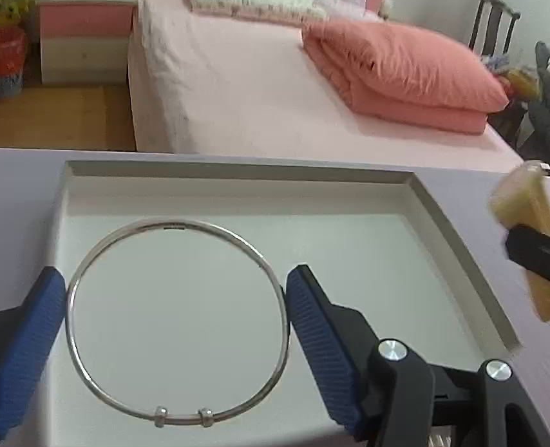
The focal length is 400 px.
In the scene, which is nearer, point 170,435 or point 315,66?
point 170,435

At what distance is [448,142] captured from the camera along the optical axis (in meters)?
1.29

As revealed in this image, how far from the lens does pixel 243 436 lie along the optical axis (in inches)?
7.89

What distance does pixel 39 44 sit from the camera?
5.030 ft

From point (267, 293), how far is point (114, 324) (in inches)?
4.16

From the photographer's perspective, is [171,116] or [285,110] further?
[285,110]

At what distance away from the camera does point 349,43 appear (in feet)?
4.03

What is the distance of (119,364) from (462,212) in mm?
395

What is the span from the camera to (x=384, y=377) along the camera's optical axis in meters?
0.08

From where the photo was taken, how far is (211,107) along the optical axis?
3.292 ft

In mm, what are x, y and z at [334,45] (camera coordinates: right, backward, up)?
(242, -1327, 628)

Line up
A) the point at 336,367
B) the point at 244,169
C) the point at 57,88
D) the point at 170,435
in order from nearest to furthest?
1. the point at 336,367
2. the point at 170,435
3. the point at 244,169
4. the point at 57,88

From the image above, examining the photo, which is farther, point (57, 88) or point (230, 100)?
point (57, 88)

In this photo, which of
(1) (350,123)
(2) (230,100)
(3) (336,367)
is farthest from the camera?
(1) (350,123)

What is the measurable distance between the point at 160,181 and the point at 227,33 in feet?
4.29

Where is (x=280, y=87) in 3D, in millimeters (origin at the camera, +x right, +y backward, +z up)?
(28, -1195, 420)

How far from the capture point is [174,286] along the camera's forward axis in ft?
0.83

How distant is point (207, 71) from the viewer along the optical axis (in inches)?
44.89

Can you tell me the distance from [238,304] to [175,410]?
3.32 inches

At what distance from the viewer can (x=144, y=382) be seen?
0.665ft

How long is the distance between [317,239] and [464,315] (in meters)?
0.15

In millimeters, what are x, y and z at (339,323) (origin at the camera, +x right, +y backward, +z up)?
(16, -92, -24)

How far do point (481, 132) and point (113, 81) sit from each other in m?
1.68
